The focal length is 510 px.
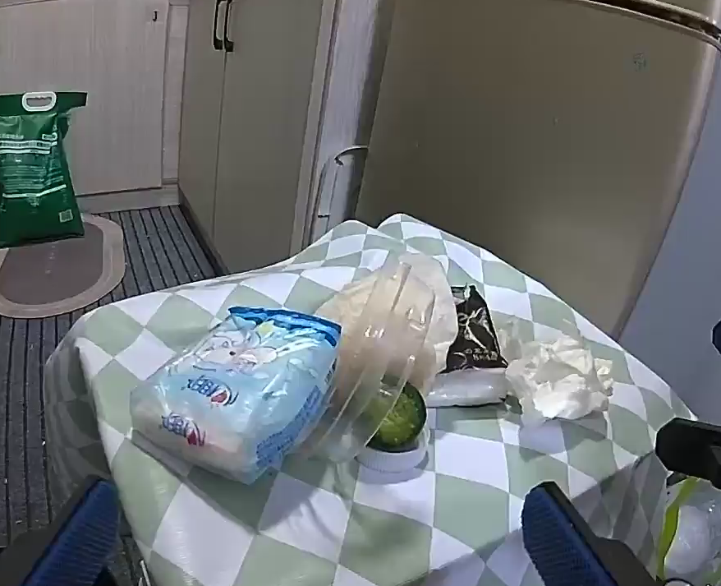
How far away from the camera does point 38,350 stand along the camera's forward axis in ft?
2.687

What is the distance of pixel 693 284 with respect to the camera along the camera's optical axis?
1.410 feet

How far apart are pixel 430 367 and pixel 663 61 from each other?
0.964 ft

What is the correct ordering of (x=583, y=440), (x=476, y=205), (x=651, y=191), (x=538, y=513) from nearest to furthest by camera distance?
1. (x=538, y=513)
2. (x=583, y=440)
3. (x=651, y=191)
4. (x=476, y=205)

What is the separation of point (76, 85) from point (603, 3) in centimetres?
132.0

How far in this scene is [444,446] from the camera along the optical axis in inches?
7.80

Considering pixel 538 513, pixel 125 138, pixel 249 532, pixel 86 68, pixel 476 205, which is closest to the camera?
pixel 538 513

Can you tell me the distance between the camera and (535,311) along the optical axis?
1.003 ft

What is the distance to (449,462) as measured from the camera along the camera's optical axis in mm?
188

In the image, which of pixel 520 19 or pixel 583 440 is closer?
pixel 583 440

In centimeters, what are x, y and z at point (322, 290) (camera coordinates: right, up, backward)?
(-2.1, 0.1, -27.7)

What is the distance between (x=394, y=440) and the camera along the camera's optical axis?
0.178 meters

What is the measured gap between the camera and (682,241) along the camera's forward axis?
36.2cm

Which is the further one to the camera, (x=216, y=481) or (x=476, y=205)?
(x=476, y=205)

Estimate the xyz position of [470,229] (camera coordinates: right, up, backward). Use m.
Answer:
(0.115, 0.067, -0.514)

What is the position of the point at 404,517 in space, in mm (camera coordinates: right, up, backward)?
(16, -76, -159)

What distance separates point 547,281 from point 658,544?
24.6 cm

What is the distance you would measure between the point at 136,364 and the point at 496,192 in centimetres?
37.7

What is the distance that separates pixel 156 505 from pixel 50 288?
1.068 metres

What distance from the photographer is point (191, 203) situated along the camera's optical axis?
1323 millimetres

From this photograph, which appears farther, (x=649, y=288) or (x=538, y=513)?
(x=649, y=288)

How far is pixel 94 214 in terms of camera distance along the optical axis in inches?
53.67

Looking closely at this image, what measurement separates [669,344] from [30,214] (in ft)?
4.571
